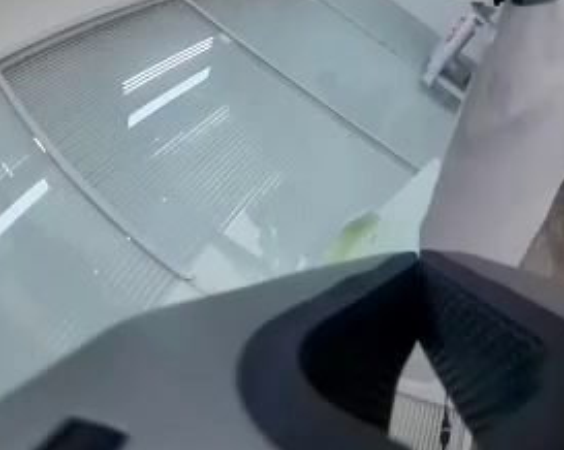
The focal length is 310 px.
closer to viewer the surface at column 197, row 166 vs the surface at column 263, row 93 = surface at column 197, row 166
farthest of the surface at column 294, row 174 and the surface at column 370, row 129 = surface at column 370, row 129
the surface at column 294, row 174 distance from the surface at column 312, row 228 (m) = 0.23
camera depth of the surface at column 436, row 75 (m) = 1.72
